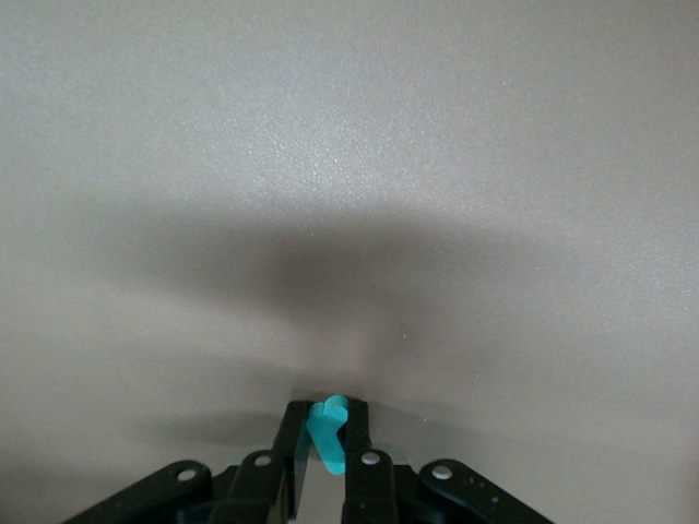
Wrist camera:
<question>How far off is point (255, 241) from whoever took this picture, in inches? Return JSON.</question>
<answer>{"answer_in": 5.6}</answer>
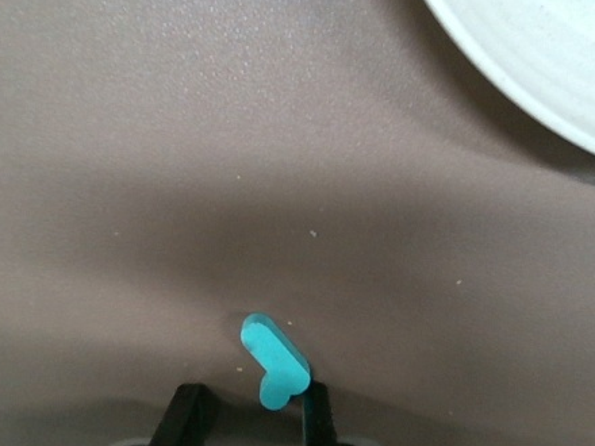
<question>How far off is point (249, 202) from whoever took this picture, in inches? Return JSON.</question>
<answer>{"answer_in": 5.7}</answer>
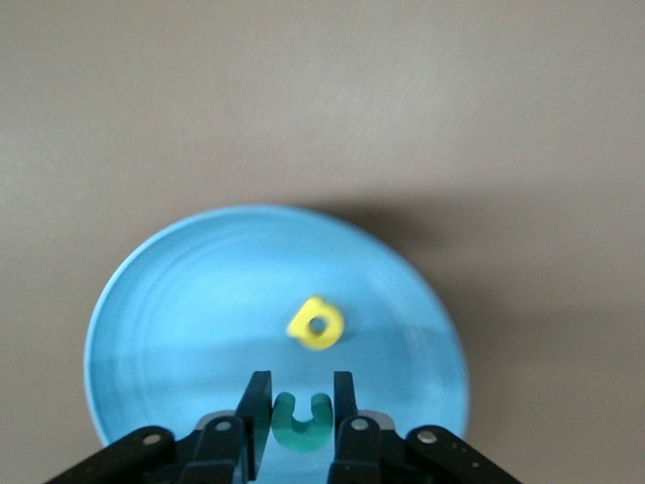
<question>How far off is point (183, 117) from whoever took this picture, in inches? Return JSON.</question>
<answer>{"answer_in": 7.6}</answer>
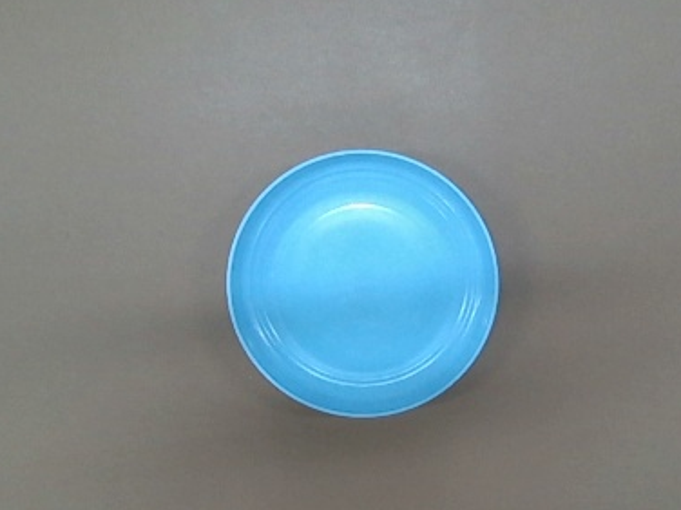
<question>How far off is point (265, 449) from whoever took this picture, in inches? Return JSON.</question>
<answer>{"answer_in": 21.6}</answer>
